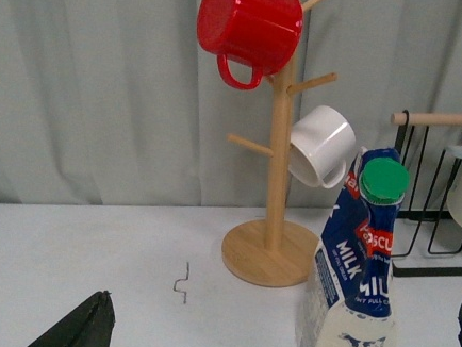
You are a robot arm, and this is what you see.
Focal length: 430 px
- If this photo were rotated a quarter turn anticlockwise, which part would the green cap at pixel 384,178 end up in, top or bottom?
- top
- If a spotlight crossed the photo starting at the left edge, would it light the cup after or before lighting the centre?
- after
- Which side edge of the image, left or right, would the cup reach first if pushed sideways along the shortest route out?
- right
